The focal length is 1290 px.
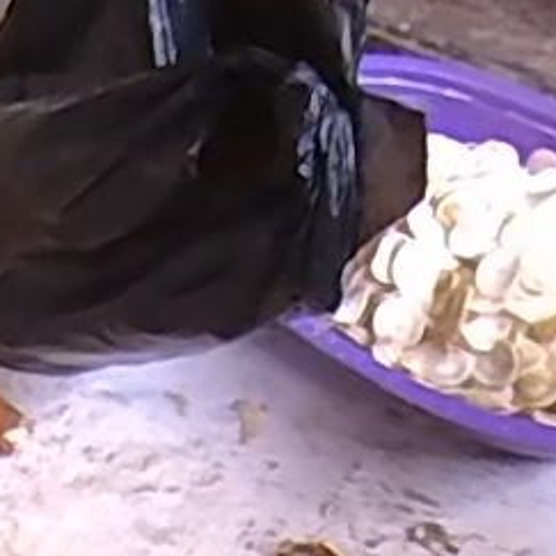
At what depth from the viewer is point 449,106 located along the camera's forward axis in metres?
0.758

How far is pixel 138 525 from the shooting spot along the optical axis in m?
0.639

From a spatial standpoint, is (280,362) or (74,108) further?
(280,362)

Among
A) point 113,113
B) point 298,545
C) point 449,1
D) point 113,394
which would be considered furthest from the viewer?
point 449,1

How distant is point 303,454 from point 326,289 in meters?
0.184

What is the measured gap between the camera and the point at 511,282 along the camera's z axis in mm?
621

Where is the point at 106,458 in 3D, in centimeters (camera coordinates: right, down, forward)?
(-8.9, 9.3, 66.7)

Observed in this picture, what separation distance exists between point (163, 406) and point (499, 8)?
378 millimetres

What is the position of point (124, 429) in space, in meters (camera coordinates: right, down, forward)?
(-0.081, 0.080, 0.680)

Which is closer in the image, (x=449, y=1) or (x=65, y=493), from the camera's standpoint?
(x=65, y=493)

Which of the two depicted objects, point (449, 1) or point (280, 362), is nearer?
point (280, 362)

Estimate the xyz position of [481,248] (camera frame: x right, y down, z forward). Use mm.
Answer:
(101, -15, 645)

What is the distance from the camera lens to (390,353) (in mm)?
630

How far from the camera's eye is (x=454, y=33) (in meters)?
0.862

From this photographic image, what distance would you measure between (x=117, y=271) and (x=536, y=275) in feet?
0.657

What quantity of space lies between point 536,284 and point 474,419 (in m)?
0.074

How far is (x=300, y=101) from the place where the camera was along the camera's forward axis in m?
0.473

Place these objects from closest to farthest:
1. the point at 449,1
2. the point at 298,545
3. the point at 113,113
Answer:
the point at 113,113 < the point at 298,545 < the point at 449,1

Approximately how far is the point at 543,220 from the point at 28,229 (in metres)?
0.261

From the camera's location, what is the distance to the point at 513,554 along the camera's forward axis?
0.621 metres

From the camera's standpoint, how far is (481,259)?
2.063ft

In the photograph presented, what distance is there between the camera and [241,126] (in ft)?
1.666

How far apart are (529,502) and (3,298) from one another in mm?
277
